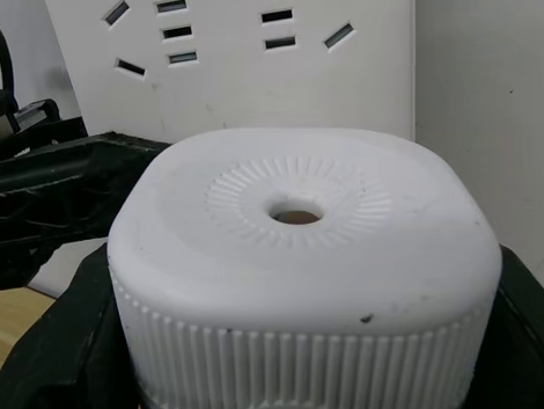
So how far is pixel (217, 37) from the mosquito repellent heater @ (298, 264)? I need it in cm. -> About 7.4cm
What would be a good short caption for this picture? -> Gripper holding a ribbed white device
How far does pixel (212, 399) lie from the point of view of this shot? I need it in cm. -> About 6.0cm
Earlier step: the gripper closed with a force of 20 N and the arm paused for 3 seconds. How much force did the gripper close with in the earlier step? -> The gripper closed with a force of 20 N.
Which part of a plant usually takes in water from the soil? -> The roots
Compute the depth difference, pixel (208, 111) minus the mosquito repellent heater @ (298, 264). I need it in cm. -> About 6.0cm
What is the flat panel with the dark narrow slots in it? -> It looks like a white power strip with socket openings.
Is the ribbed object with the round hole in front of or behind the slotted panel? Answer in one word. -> Front
